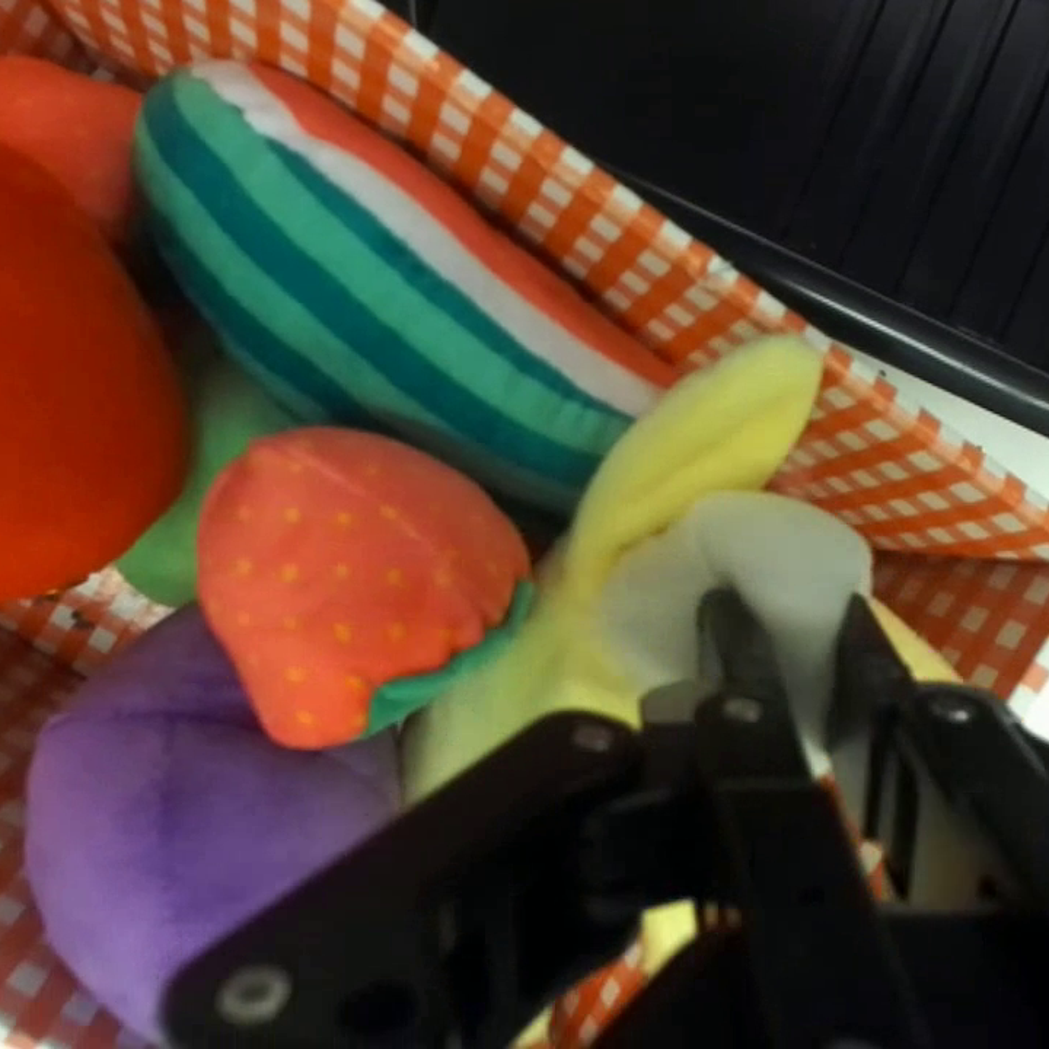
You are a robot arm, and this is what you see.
(1) If objects are stored in an array ordered by image column, with index 0 at the left, which gets the last index: the banana plush at (520, 670) or the purple plush at (193, 815)?
a: the purple plush b: the banana plush
Solution: b
(2) To crop this photo so the purple plush at (193, 815) is cut out but the watermelon plush at (388, 290) stays in, which side should be trimmed: left or right?
a: right b: left
Solution: b
(3) In the camera's view, should the gripper head right or left to get from the strawberry plush at (344, 567) to the banana plush at (520, 670)?
a: left b: right
Solution: b
